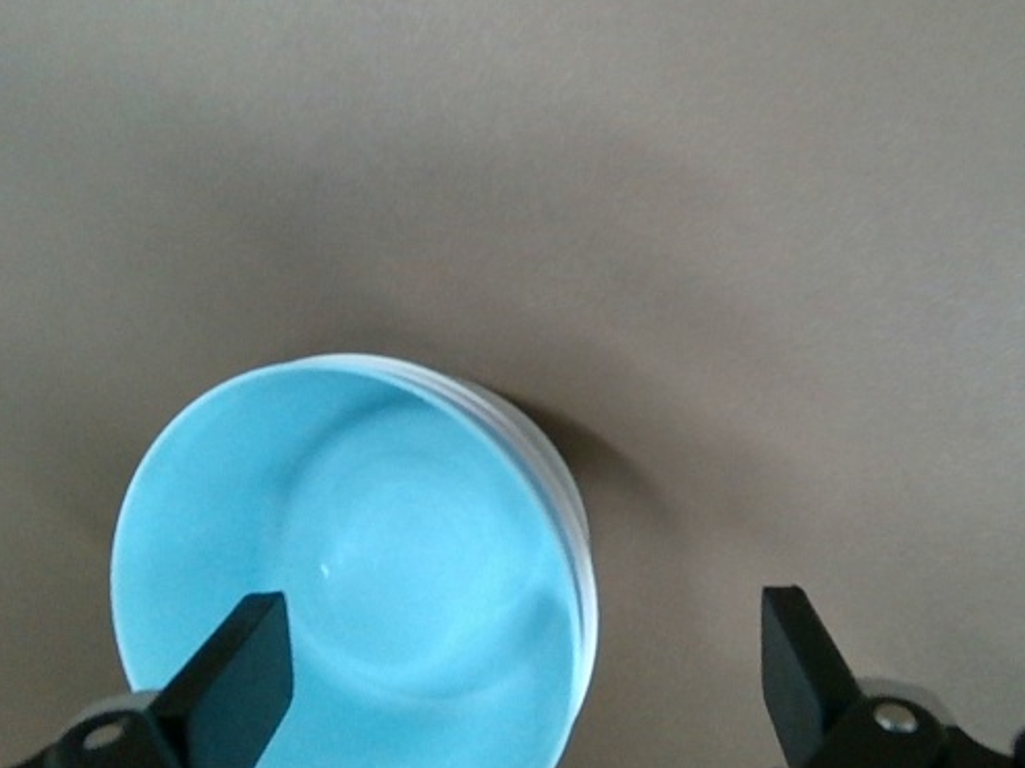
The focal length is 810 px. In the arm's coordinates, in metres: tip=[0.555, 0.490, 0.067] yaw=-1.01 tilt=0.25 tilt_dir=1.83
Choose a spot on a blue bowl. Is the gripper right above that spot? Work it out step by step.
Blue bowl: pixel (378, 490)
Where the gripper would land: (570, 545)
Gap right in the picture: about -0.061 m
Gap up in the picture: about 0.006 m
Picture right, in the arm's axes = (cos(yaw), sin(yaw)) = (cos(-1.01), sin(-1.01)) = (0.532, -0.847)
Picture up, in the arm's axes = (-sin(yaw), cos(yaw)) = (0.847, 0.532)
Move = gap right * picture right + gap up * picture up = -0.061 * (0.532, -0.847) + 0.006 * (0.847, 0.532) = (-0.027, 0.055) m
Goal = tip + move = (0.555, 0.490) + (-0.027, 0.055) = (0.528, 0.545) m
Distance to move = sqrt((-0.027)^2 + 0.055^2) = 0.061 m
Lined up (within 0.02 m)? 0.061 >= 0.02, so no
